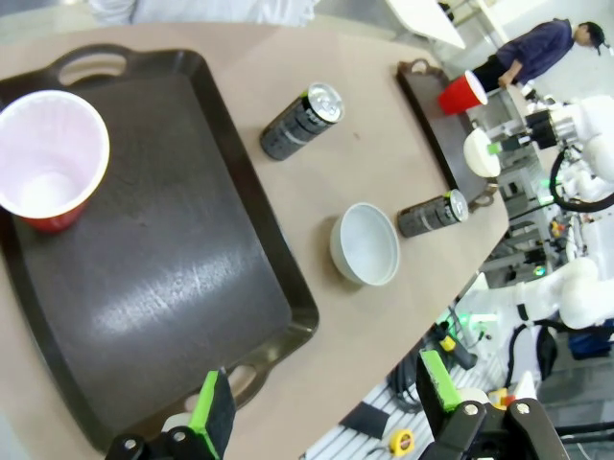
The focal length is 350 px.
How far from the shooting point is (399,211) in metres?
0.594

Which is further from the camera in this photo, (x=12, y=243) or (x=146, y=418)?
(x=146, y=418)

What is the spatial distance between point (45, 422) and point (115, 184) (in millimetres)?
242

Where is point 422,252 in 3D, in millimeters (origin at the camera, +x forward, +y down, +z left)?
(609, 31, -210)

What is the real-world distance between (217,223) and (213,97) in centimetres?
15.7

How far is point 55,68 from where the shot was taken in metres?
0.268

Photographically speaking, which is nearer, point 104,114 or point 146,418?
point 146,418

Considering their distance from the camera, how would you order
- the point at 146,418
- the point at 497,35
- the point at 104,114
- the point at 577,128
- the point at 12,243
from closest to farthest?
the point at 12,243 → the point at 146,418 → the point at 104,114 → the point at 577,128 → the point at 497,35

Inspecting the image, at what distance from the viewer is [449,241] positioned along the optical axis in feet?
2.240

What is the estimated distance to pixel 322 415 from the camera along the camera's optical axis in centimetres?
39.4

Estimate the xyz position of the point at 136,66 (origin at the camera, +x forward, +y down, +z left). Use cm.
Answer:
(34.3, -19.9, 20.0)

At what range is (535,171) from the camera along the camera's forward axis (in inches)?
82.40

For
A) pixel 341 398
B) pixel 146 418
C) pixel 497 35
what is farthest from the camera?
pixel 497 35

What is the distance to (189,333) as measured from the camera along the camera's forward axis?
0.324 meters

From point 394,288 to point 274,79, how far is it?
37.6 cm

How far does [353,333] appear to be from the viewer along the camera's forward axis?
46.0cm

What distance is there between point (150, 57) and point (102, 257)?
0.241m

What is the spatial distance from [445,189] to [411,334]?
0.357 m

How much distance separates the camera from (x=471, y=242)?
0.749m

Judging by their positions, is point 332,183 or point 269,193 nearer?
point 269,193

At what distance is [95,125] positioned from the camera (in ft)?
0.695

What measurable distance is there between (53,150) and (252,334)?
0.906 feet

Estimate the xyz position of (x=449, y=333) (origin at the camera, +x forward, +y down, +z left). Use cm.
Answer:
(79.9, 24.5, -35.7)
